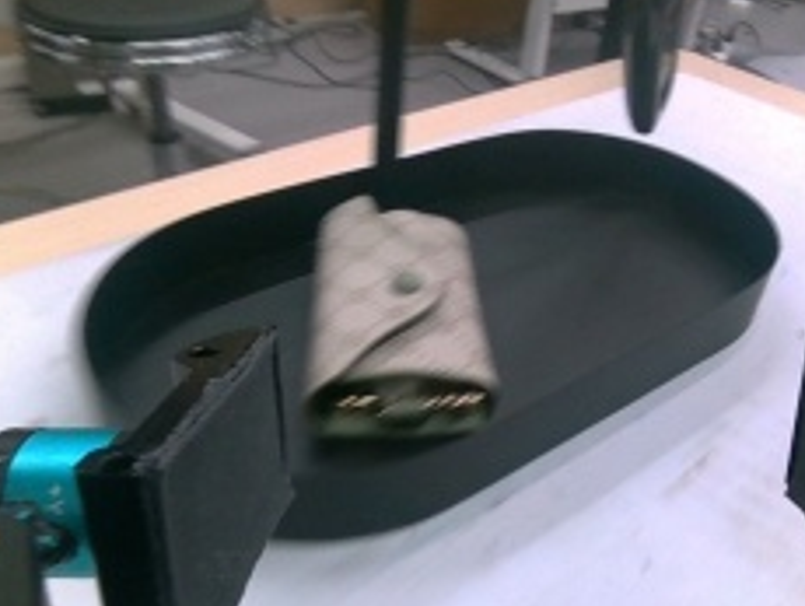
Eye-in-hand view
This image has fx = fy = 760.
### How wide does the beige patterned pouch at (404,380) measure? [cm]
About 5.7 cm.

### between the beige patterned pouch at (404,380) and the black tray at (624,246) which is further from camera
The black tray is the farther one.

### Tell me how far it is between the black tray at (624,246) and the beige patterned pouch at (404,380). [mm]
Around 176 mm.

